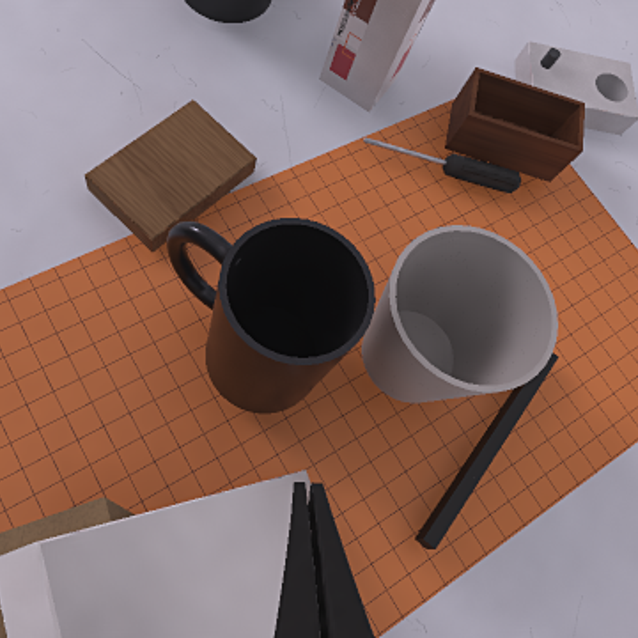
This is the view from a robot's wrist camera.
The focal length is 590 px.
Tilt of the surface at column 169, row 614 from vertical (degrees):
26
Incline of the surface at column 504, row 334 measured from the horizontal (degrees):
81
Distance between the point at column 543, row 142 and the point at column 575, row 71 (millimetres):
91
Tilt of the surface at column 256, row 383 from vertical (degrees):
0
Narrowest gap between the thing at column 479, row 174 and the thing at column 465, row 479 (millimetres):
111
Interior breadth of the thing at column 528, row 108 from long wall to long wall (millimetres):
35
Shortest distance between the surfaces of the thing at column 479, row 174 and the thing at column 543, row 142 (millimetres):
9
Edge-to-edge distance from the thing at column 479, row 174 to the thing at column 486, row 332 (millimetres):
99
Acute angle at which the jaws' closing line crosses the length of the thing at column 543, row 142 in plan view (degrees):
12
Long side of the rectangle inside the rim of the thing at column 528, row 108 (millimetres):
72
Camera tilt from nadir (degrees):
24
